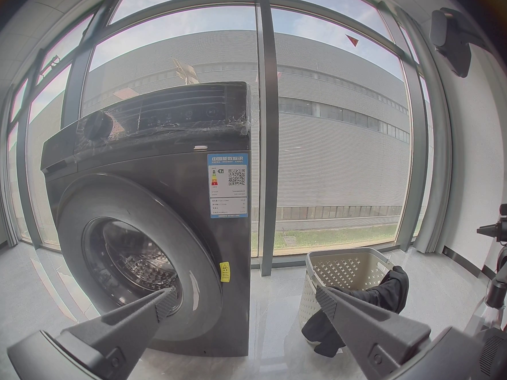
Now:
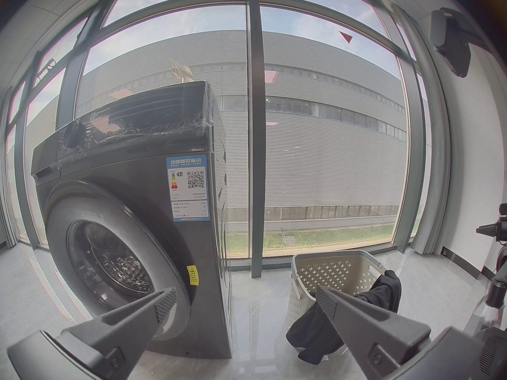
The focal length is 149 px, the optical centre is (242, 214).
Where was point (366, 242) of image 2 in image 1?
[368, 242]
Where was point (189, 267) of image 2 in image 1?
[222, 264]
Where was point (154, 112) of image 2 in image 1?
[195, 107]
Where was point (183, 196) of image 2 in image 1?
[223, 193]
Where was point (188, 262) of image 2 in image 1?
[221, 259]
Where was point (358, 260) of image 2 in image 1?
[367, 257]
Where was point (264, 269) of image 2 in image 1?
[274, 268]
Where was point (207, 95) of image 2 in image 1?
[248, 95]
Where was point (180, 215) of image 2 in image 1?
[218, 211]
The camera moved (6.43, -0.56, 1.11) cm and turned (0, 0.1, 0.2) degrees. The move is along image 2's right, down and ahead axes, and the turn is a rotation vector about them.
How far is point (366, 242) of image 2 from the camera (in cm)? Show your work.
Same point in image 1: (368, 242)
Lens distortion: too large to triangulate
Depth ≈ 109.3 cm
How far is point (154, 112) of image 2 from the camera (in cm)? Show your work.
Same point in image 1: (195, 107)
Lens distortion: too large to triangulate
Depth ≈ 18.5 cm
